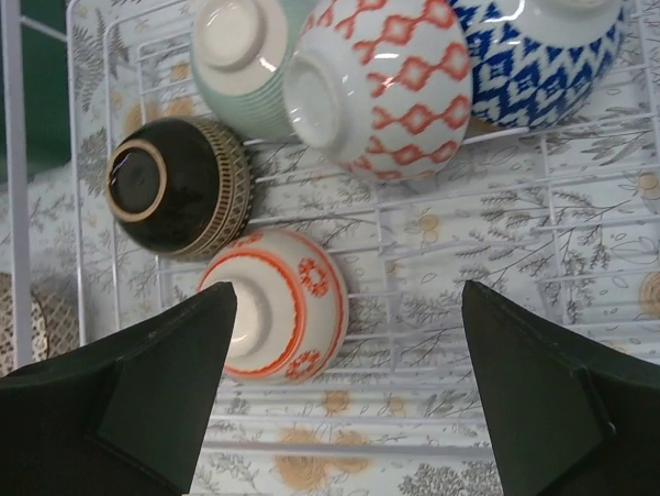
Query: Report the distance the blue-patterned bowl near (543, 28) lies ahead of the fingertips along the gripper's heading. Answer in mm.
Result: 115
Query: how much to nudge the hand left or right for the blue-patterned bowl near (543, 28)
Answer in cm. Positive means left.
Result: -9
